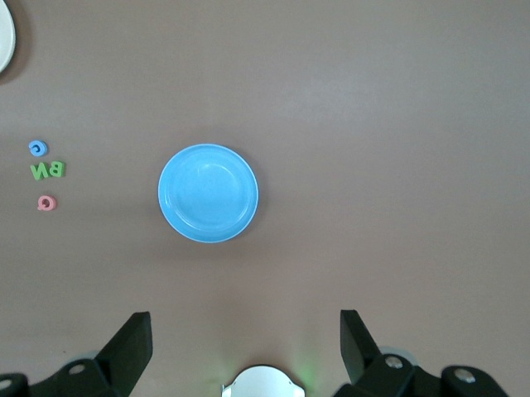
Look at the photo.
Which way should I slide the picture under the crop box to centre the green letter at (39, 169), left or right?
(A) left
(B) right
(B)
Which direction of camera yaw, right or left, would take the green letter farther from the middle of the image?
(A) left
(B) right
(B)
